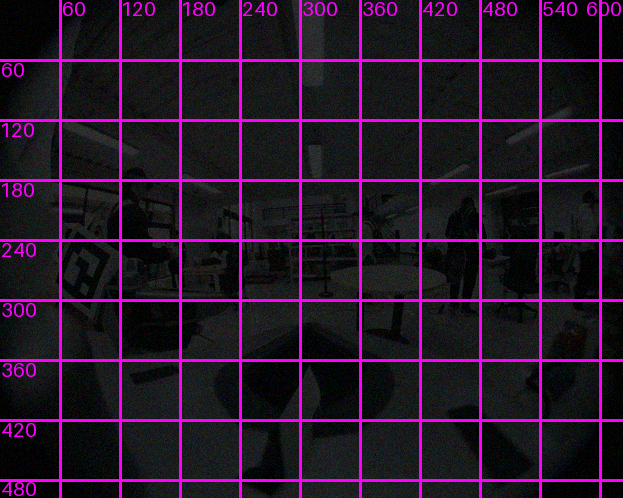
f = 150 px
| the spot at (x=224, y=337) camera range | 1.40 m |
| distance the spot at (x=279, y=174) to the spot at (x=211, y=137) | 1.80 m |
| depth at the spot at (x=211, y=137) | 1.77 m |
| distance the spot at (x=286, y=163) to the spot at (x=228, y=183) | 1.53 m |
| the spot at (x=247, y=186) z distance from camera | 3.78 m |
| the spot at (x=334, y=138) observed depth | 2.18 m |
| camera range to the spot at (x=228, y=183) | 3.14 m |
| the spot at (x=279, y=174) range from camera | 3.35 m |
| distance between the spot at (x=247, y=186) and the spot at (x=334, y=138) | 2.72 m |
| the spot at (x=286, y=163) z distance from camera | 2.92 m |
